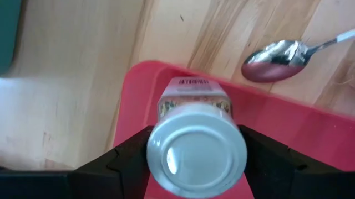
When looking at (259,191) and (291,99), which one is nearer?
(259,191)

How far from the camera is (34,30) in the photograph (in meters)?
0.175

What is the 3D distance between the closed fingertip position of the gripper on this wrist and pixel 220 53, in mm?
92

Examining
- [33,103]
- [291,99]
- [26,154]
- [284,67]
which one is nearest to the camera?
[284,67]

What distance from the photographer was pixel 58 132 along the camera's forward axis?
0.684 feet

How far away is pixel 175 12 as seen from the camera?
16.1cm

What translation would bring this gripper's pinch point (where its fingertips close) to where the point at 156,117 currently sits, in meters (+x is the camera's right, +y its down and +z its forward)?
(-0.035, -0.002, 0.084)

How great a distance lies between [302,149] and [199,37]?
0.161m

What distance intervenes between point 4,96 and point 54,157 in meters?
0.088

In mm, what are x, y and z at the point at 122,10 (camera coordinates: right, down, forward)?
(-52, -83, 164)

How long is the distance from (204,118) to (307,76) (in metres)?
0.147

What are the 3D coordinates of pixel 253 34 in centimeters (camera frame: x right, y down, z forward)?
(6.7, -6.1, 16.2)

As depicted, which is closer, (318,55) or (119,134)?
(318,55)

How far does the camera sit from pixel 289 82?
0.171 meters

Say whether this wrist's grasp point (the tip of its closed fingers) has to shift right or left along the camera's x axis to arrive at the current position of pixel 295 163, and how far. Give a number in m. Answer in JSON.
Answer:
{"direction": "right", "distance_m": 0.030}

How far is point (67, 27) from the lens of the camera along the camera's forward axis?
6.76 inches

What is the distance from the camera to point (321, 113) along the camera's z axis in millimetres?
178

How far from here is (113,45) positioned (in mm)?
174

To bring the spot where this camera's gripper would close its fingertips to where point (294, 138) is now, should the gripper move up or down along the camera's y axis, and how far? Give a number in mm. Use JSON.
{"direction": "down", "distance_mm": 20}

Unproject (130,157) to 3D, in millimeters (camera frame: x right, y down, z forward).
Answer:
(-18, 21, 67)

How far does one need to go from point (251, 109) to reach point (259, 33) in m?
0.072

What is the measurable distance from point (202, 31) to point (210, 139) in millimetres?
119

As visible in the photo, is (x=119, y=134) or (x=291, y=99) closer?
(x=291, y=99)

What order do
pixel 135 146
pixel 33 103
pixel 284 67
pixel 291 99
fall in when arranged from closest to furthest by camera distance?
pixel 135 146 → pixel 284 67 → pixel 291 99 → pixel 33 103

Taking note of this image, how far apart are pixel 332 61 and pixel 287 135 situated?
0.081 meters

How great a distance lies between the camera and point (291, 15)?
0.508ft

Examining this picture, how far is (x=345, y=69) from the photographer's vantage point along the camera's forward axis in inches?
6.44
